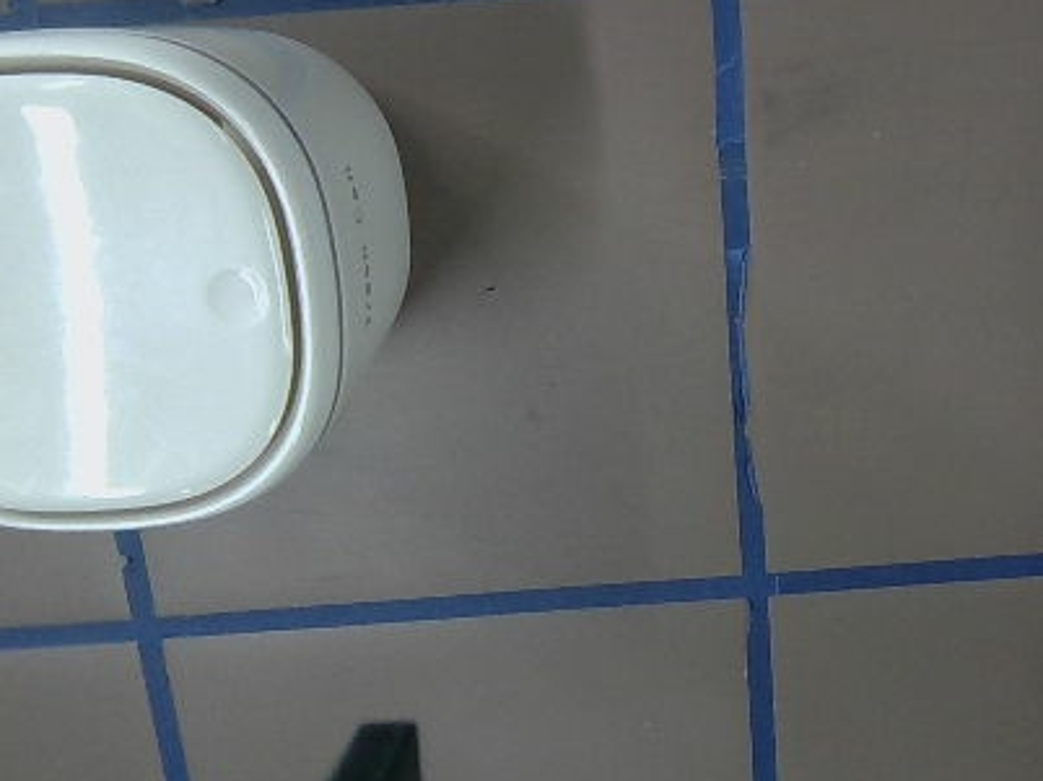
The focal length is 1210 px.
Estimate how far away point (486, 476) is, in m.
0.459
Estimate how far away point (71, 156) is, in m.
0.288
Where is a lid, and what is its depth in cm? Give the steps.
Position in the image: (76, 317)
Edge pixels: (75, 73), (75, 509)
Size in pixels = 509 - 73 = 436 px
True size ≈ 11.1 cm
Depth = focal length · true size / size in pixels = 1210 · 11.1 / 436 = 30.8 cm
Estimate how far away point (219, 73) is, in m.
0.293
